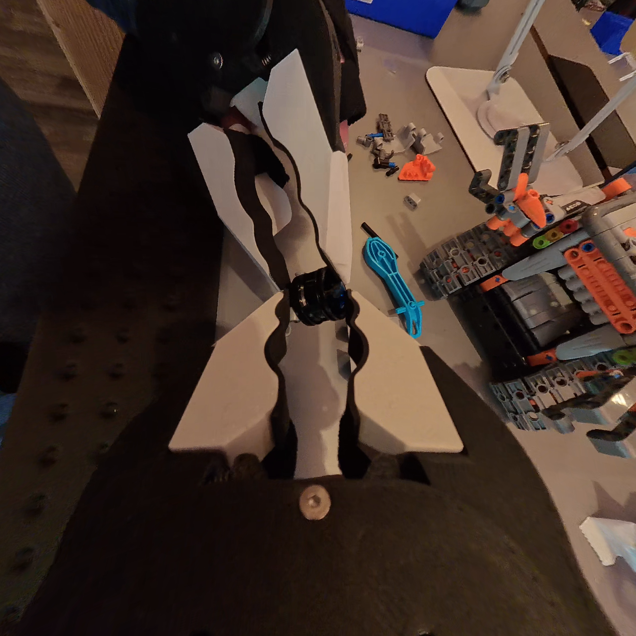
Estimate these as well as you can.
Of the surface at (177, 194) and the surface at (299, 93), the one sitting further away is the surface at (177, 194).
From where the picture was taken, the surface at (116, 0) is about 19.7 centimeters away.
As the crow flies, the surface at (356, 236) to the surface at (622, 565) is 33.1 centimeters.
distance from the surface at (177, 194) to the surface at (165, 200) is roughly 1.0 centimeters
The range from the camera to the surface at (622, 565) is 20.1 centimeters.
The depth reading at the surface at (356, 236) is 25.2 centimeters.
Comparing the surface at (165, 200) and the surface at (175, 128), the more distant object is the surface at (165, 200).
